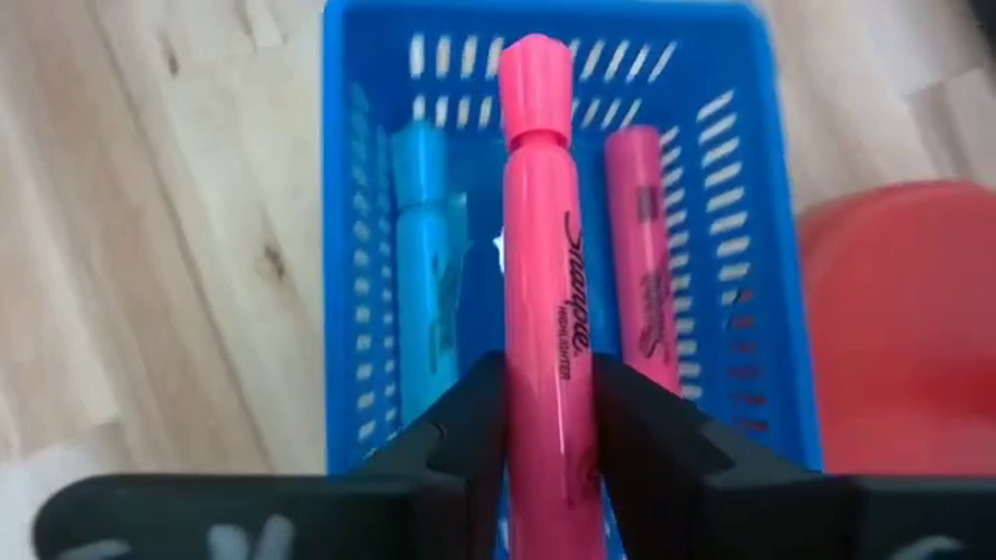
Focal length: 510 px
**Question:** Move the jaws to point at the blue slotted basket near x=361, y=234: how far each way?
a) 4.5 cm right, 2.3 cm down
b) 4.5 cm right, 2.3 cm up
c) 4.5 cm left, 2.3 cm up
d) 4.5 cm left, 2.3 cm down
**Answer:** c

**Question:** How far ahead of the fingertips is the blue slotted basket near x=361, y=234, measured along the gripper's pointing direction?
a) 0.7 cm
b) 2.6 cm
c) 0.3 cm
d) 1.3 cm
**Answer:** b

